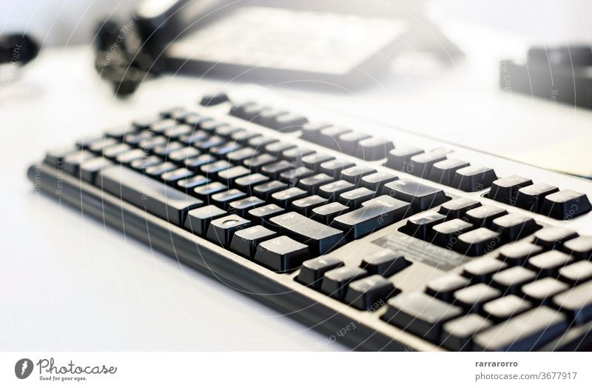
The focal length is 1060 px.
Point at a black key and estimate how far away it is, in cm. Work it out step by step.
Location: (147, 193)
Endpoints: (99, 173), (199, 206)
Span in the image = √((199 − 99)² + (206 − 173)²) = 105 px
True span ≈ 8.8 cm
Depth = focal length × true span / span in the image = 1060 × 8.8 / 105 = 88.8 cm
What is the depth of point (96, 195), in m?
0.923
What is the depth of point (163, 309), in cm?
78.0
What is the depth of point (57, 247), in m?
0.871
